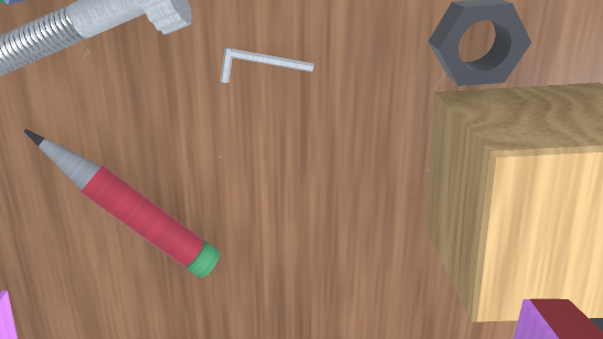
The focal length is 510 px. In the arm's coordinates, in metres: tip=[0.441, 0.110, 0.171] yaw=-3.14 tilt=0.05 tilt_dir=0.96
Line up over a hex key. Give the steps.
Hex key: at (258, 59)
Where the gripper would land: (275, 120)
Offset right in the image ≈ -0.006 m
Offset up in the image ≈ 0.024 m
Image right, in the arm's axes = (cos(yaw), sin(yaw)) = (cos(-3.14), sin(-3.14)) = (-1.000, -0.002)
Image up, in the arm's axes = (-sin(yaw), cos(yaw)) = (0.002, -1.000)
Move = offset right × image right + offset up × image up = -0.006 × (-1.000, -0.002) + 0.024 × (0.002, -1.000) = (0.006, -0.024) m
Target = tip + move = (0.441, 0.110) + (0.006, -0.024) = (0.447, 0.086) m
Length of the move = √(0.006² + (-0.024)²) = 0.025 m
Lined up to begin with (within 0.02 m)? 0.025 ≥ 0.02, so no
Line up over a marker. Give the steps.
Marker: at (133, 209)
Where the gripper would land: (275, 120)
Offset right in the image ≈ -0.053 m
Offset up in the image ≈ -0.033 m
Image right, in the arm's axes = (cos(yaw), sin(yaw)) = (cos(-3.14), sin(-3.14)) = (-1.000, -0.002)
Image up, in the arm's axes = (-sin(yaw), cos(yaw)) = (0.002, -1.000)
Move = offset right × image right + offset up × image up = -0.053 × (-1.000, -0.002) + (-0.033) × (0.002, -1.000) = (0.053, 0.033) m
Target = tip + move = (0.441, 0.110) + (0.053, 0.033) = (0.494, 0.143) m
Length of the move = √(0.053² + 0.033²) = 0.062 m
Lined up to begin with (within 0.02 m)? 0.062 ≥ 0.02, so no
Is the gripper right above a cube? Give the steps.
Cube: at (527, 197)
Where the gripper would land: (275, 120)
Offset right in the image ≈ 0.070 m
Offset up in the image ≈ 0.000 m
Image right, in the arm's axes = (cos(yaw), sin(yaw)) = (cos(-3.14), sin(-3.14)) = (-1.000, -0.002)
Image up, in the arm's axes = (-sin(yaw), cos(yaw)) = (0.002, -1.000)
Move = offset right × image right + offset up × image up = 0.070 × (-1.000, -0.002) + 0.000 × (0.002, -1.000) = (-0.070, 0.000) m
Target = tip + move = (0.441, 0.110) + (-0.070, 0.000) = (0.371, 0.110) m
Length of the move = √((-0.070)² + 0.000²) = 0.070 m
Lined up (within 0.02 m)? 0.070 ≥ 0.02, so no
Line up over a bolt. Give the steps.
Bolt: at (97, 11)
Where the gripper would land: (275, 120)
Offset right in the image ≈ -0.056 m
Offset up in the image ≈ 0.041 m
Image right, in the arm's axes = (cos(yaw), sin(yaw)) = (cos(-3.14), sin(-3.14)) = (-1.000, -0.002)
Image up, in the arm's axes = (-sin(yaw), cos(yaw)) = (0.002, -1.000)
Move = offset right × image right + offset up × image up = -0.056 × (-1.000, -0.002) + 0.041 × (0.002, -1.000) = (0.056, -0.041) m
Target = tip + move = (0.441, 0.110) + (0.056, -0.041) = (0.497, 0.069) m
Length of the move = √(0.056² + (-0.041)²) = 0.069 m
Lined up to begin with (within 0.02 m)? 0.069 ≥ 0.02, so no
